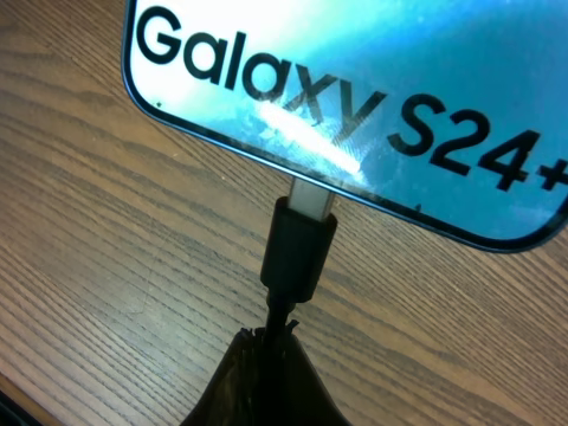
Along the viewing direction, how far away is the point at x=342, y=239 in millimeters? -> 223
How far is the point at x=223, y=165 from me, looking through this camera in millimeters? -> 226
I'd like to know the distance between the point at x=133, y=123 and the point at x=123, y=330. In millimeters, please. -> 130
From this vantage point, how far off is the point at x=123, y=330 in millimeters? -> 240
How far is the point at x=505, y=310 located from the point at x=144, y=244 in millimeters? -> 214
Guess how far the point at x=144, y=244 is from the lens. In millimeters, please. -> 235
